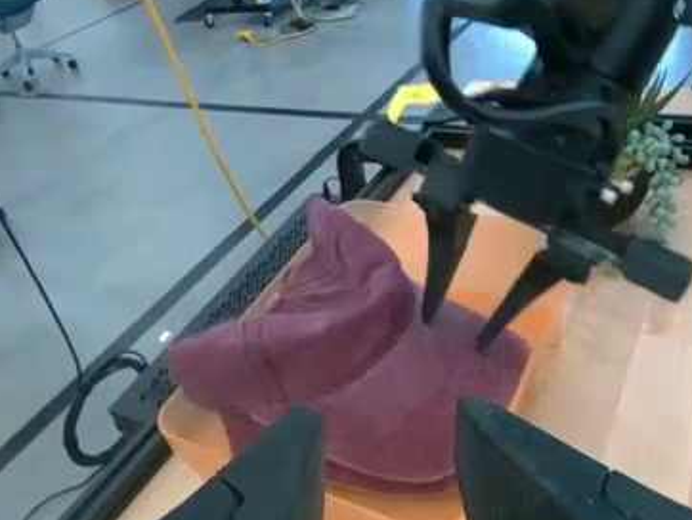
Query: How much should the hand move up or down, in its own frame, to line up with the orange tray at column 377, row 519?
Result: Down 13.5 cm.
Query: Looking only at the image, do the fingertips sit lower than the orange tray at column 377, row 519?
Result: No.
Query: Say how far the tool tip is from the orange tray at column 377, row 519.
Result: Roughly 19.4 cm.
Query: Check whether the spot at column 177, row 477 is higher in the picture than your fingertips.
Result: No.
